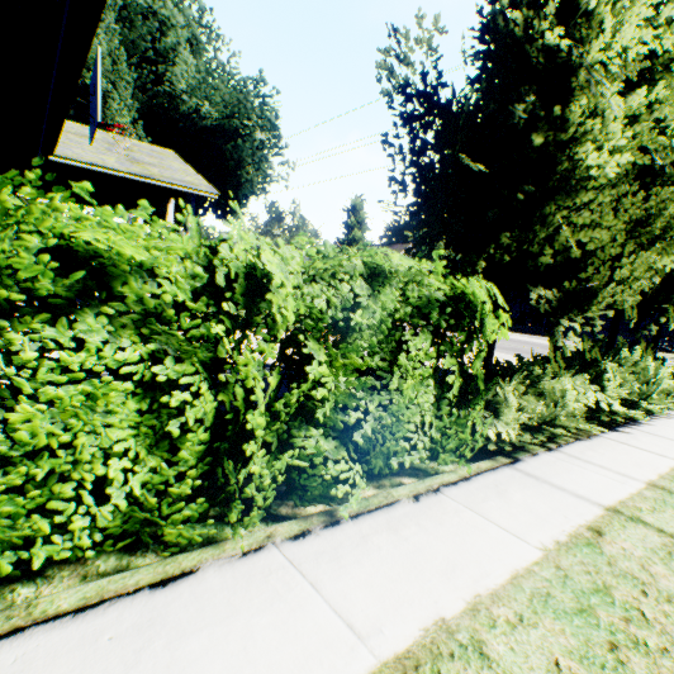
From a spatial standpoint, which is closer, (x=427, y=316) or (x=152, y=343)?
(x=152, y=343)

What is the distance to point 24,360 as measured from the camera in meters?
1.98

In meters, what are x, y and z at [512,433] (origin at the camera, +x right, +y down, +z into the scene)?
(2.30, 1.28, 5.07)

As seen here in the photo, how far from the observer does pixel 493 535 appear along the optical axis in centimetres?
321

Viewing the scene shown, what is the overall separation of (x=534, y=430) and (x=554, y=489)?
1556 millimetres

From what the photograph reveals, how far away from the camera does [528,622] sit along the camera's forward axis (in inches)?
90.3

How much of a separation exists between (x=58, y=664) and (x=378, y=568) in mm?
1794

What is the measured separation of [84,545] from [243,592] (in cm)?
93

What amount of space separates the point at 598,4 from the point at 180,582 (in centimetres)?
599

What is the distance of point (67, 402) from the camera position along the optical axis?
215 cm

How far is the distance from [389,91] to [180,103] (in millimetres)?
27880

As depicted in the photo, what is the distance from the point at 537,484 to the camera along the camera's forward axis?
425cm

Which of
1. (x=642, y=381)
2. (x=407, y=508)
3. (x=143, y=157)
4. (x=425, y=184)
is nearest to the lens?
(x=407, y=508)

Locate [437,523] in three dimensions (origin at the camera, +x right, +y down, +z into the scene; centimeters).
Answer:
(87, 161, 333)

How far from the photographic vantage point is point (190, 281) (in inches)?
96.8

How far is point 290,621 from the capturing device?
87.4 inches

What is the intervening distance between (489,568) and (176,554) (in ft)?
7.42

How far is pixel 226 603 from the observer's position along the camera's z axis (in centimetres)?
232

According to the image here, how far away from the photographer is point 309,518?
10.7 ft

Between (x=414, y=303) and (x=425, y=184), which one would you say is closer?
(x=414, y=303)

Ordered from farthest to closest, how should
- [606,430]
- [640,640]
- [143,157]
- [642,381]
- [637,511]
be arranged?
1. [143,157]
2. [642,381]
3. [606,430]
4. [637,511]
5. [640,640]

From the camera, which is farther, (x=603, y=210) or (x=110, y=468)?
(x=603, y=210)

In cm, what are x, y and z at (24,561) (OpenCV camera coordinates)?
(-203, 148, 270)
